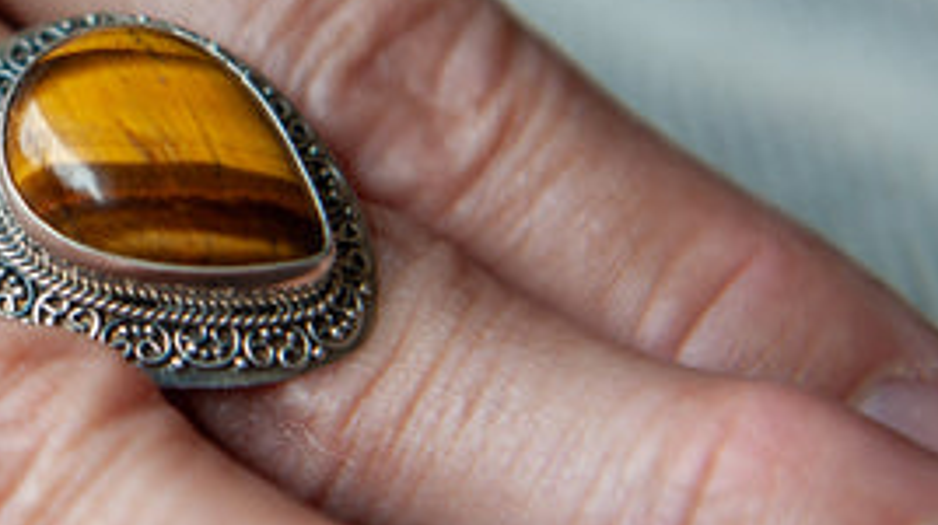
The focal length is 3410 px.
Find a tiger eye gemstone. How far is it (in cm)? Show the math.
Pixel: (159, 155)
Edges: (19, 89), (327, 239)
Size in pixels = sqrt((327 - 19)^2 + (239 - 89)^2) = 343 px
Physical size ≈ 2.0 cm
Depth = focal length * physical size / size in pixels = 3410 * 2.0 / 343 = 19.9 cm
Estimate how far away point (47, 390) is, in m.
0.191
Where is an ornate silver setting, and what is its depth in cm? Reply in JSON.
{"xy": [127, 295], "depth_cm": 19.6}
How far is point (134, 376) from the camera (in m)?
0.192
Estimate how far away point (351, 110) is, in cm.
22.0
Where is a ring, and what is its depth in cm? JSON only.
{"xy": [148, 204], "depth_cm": 19.5}
